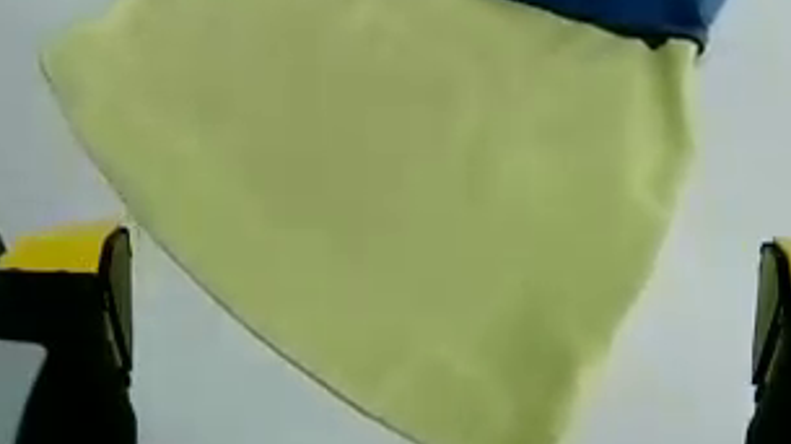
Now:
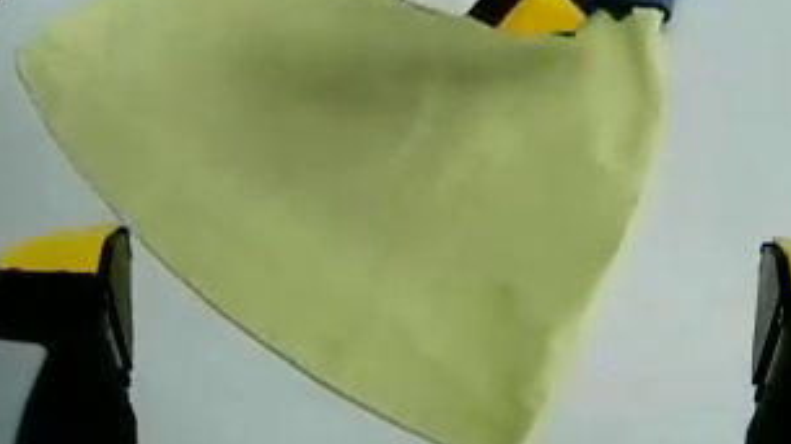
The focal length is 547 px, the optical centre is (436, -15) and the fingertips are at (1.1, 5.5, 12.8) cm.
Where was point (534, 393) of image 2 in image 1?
[557, 420]
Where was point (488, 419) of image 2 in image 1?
[509, 442]
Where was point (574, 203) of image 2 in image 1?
[603, 234]
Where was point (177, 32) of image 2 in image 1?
[208, 31]
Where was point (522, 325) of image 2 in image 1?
[546, 355]
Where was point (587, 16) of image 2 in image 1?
[622, 44]
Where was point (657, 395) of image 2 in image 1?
[671, 423]
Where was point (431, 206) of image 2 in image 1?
[462, 230]
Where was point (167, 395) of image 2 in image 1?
[192, 409]
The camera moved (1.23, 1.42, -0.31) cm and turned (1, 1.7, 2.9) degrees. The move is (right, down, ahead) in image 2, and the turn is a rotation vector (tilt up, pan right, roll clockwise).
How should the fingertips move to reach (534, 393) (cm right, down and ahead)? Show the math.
Match in image 1: (557, 420)
Lens distortion: too large to triangulate
Depth by eye ≈ 15.1 cm
Right of the camera ≈ 3.4 cm
Down from the camera ≈ 14.3 cm
From the fingertips = (right, down, depth) - fingertips = (3.4, 14.3, 15.1) - (1.1, 5.5, 12.8) = (2.3, 8.8, 2.3) cm
Between the fingers? no
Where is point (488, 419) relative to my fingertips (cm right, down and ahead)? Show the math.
Match in image 1: (509, 442)
Lens distortion: too large to triangulate
Depth by eye ≈ 14.5 cm
Right of the camera ≈ 1.8 cm
Down from the camera ≈ 15.0 cm
From the fingertips = (right, down, depth) - fingertips = (1.8, 15.0, 14.5) - (1.1, 5.5, 12.8) = (0.7, 9.5, 1.7) cm
Between the fingers? no
